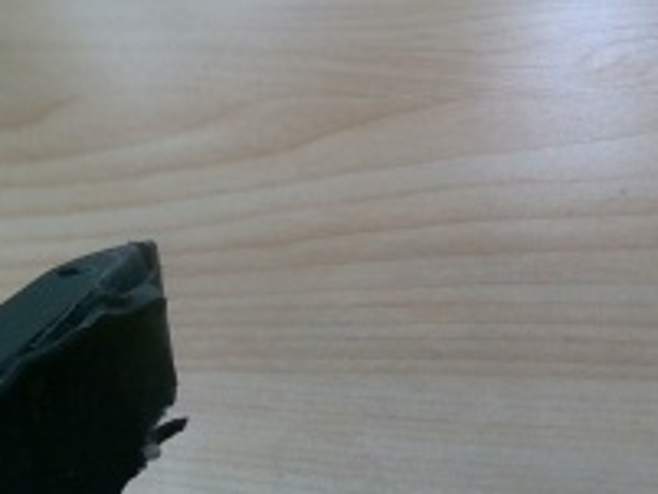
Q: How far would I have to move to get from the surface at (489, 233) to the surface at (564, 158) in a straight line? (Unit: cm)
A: Estimated: 3.0 centimeters.
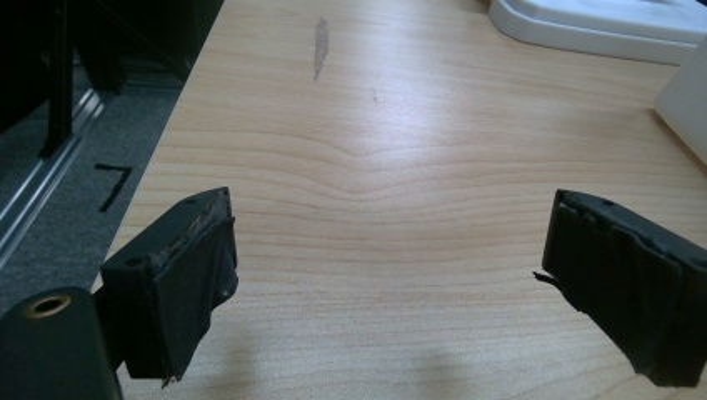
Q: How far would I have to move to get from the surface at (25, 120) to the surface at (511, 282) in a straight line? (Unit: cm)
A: Estimated: 161.7 centimeters.
